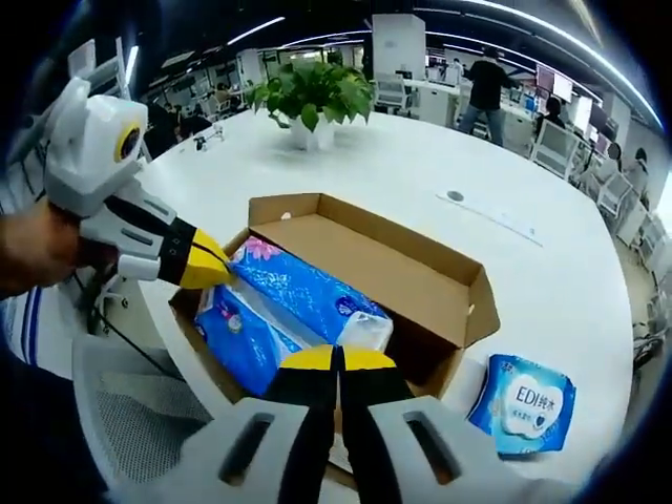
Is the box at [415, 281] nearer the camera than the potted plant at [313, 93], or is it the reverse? The box
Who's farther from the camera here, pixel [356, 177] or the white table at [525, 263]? Pixel [356, 177]
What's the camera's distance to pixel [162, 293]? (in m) Approx. 0.321 metres
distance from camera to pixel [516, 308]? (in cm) Approx. 25.4 centimetres
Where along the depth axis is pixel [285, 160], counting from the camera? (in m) Approx. 0.630 metres
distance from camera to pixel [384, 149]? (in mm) Approx. 633 millimetres
